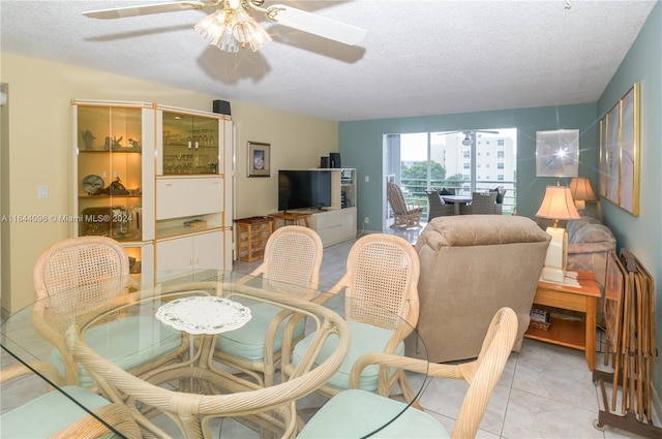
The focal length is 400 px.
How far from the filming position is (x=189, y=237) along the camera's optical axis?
445 centimetres

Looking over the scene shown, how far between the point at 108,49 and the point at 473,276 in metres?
3.38

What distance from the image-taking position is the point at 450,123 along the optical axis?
22.8ft

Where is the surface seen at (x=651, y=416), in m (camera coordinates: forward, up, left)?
(2.01, -1.00, -1.62)

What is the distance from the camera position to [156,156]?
13.3ft

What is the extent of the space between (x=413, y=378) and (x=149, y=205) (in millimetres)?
3217

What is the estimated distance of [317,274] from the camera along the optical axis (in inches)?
96.6

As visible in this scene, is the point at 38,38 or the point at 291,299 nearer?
the point at 291,299

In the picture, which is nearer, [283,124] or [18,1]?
[18,1]

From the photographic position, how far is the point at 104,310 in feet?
6.63

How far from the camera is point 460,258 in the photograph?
7.51 feet

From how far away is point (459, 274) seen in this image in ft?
7.61

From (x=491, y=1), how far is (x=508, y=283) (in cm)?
170

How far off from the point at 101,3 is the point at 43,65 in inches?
68.4

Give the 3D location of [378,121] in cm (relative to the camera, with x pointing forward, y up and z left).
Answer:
(764, 189, -91)

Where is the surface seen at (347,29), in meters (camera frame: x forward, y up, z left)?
(1.91, 0.92, -0.08)

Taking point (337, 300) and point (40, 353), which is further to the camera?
point (337, 300)

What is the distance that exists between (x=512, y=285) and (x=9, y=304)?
4.21 m

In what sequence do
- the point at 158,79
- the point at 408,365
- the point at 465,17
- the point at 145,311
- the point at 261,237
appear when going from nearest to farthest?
1. the point at 408,365
2. the point at 145,311
3. the point at 465,17
4. the point at 158,79
5. the point at 261,237

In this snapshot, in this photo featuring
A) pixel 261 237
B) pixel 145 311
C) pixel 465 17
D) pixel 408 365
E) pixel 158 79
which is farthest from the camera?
pixel 261 237

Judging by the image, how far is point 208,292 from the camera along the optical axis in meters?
2.22

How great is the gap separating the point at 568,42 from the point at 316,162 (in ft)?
16.2

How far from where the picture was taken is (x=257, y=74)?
4164mm
